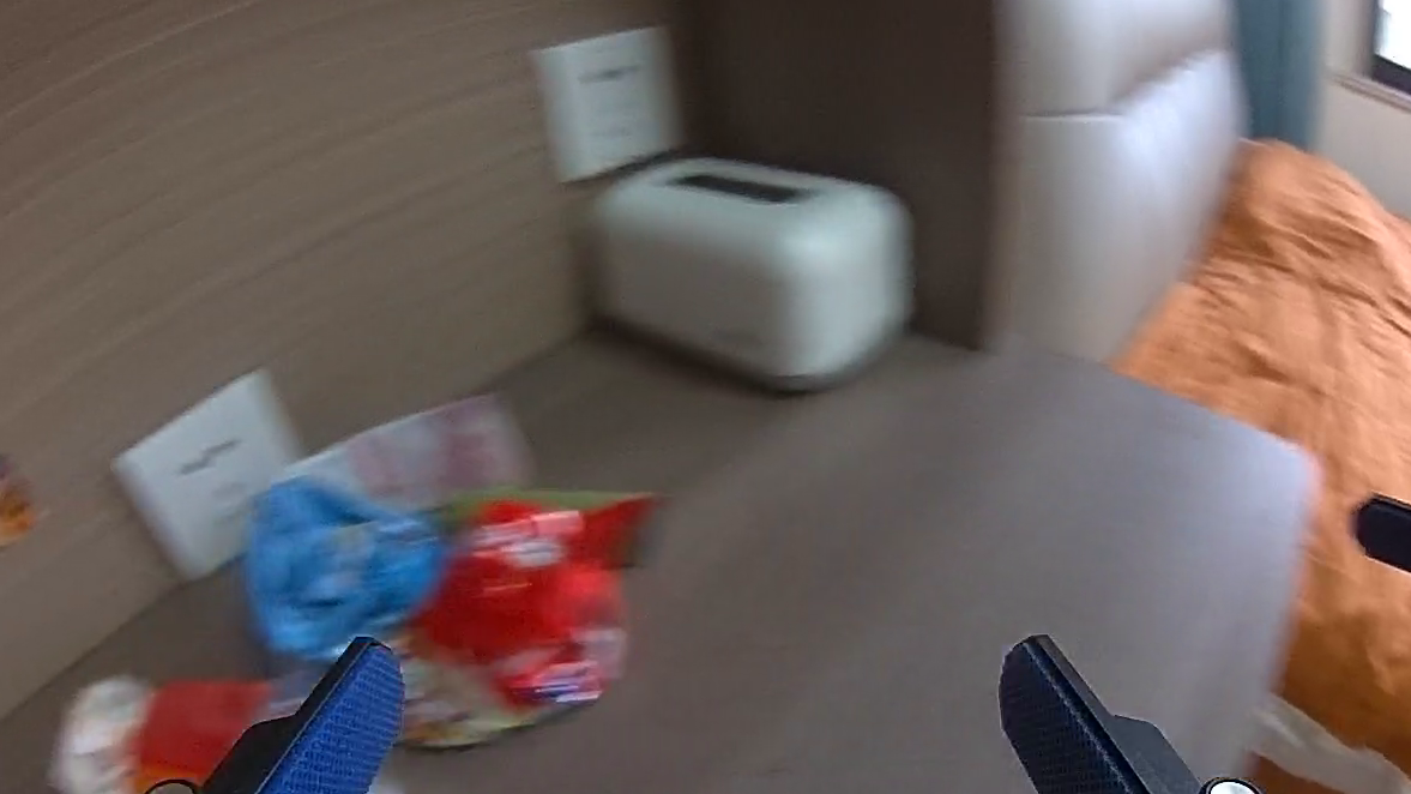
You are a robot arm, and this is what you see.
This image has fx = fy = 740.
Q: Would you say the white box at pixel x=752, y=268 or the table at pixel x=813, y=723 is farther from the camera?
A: The more distant is the white box.
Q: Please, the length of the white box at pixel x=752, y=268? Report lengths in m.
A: Roughly 0.202 metres at its longest.
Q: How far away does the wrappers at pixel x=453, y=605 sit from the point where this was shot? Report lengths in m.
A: Maybe 0.245 metres.
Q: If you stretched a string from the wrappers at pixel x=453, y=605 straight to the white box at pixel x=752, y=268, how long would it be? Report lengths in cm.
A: Straight line: 22.0 centimetres.
